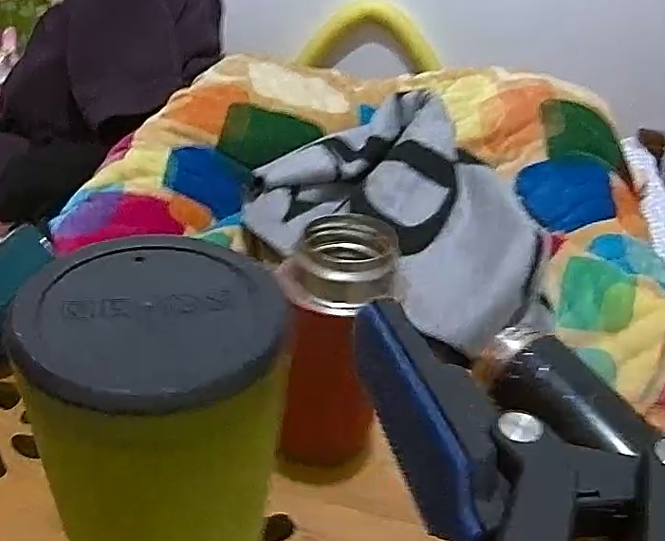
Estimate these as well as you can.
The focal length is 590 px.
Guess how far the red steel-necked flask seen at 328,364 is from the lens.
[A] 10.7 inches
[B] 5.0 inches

A

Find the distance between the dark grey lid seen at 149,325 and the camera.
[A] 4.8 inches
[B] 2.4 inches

A

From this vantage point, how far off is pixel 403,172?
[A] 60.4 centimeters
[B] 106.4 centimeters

A

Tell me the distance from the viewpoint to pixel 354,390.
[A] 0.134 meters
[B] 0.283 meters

B

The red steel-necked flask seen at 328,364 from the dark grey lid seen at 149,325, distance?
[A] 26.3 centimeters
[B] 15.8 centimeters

B

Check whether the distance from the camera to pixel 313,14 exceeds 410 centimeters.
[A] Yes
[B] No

B

